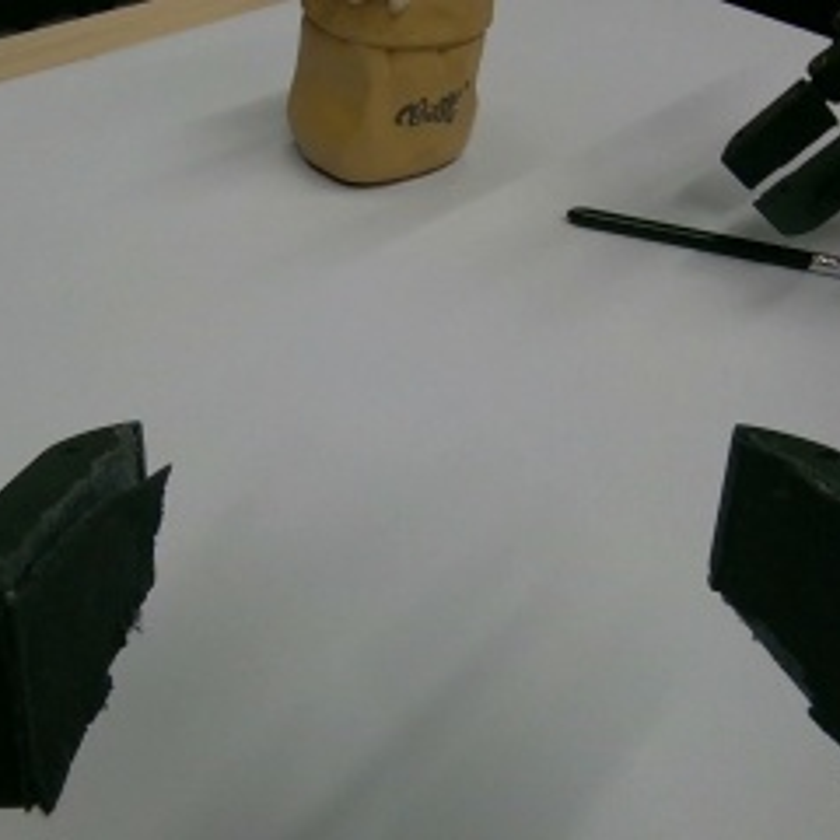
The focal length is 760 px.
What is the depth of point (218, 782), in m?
0.17
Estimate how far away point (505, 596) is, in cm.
20.5
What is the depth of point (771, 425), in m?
0.26
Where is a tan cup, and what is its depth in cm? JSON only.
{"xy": [390, 61], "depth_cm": 29.3}
